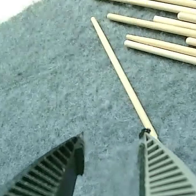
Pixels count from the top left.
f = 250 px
What distance is the single chopstick at pixel (121,75) from the camera at?
Options: 11.7 cm | 21.4 cm
21.4 cm
Tell which is farther away: the surface at (185,107) or the surface at (56,135).
Options: the surface at (56,135) | the surface at (185,107)
the surface at (56,135)
Estimate the distance from the camera to the surface at (19,36).
Options: 28.6 cm | 40.8 cm
28.6 cm
